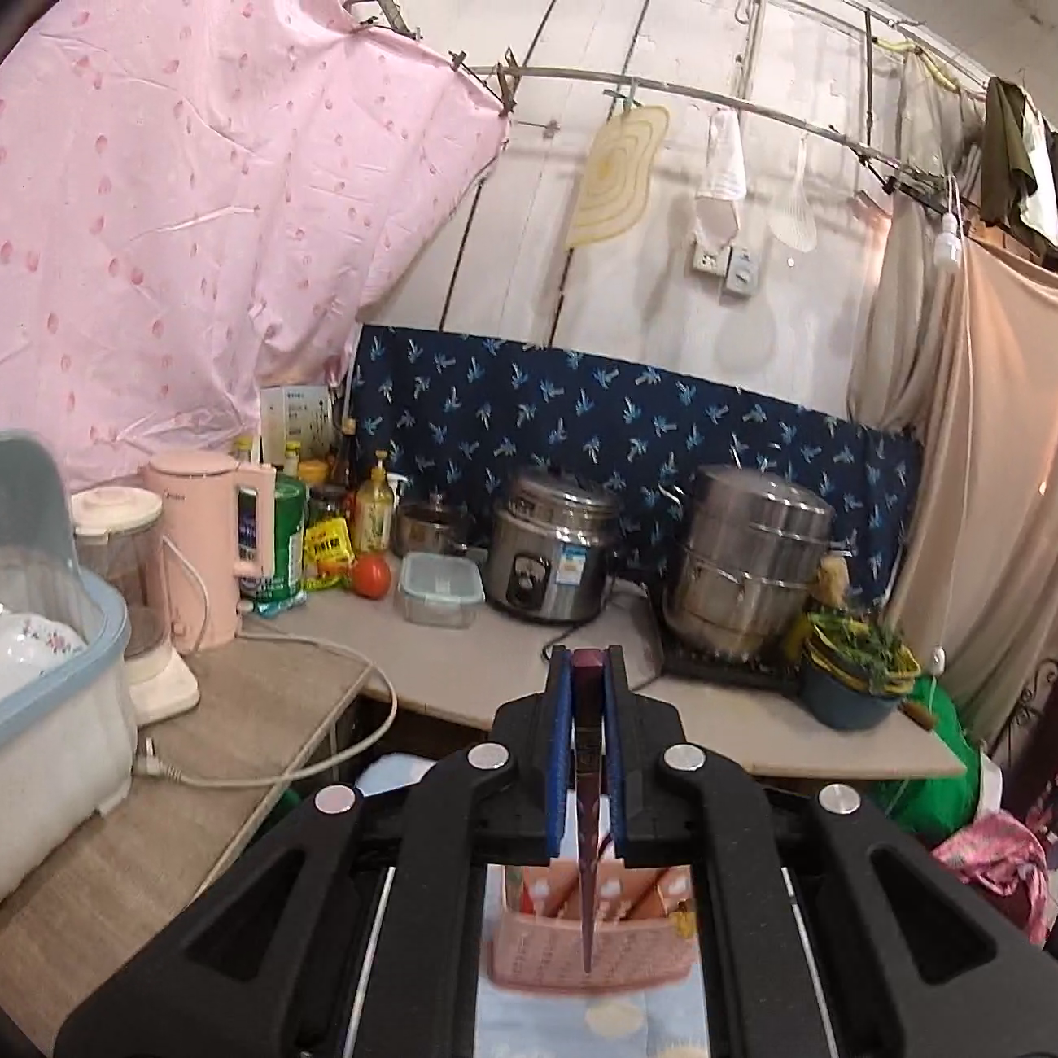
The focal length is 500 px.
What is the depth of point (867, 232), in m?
1.09
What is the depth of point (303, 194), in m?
0.67
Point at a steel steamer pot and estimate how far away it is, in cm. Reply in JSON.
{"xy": [755, 534], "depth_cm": 79.9}
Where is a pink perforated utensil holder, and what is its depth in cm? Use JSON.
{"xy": [534, 949], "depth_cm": 27.0}
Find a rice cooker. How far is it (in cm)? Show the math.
Pixel: (556, 534)
Opposite edges: (493, 532), (611, 562)
Size in pixels = √((611 − 493)² + (562 − 532)²) = 122 px
Real size ≈ 22.7 cm
Distance = focal length × real size / size in pixels = 500 × 22.7 / 122 = 93.0 cm
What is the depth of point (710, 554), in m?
0.84
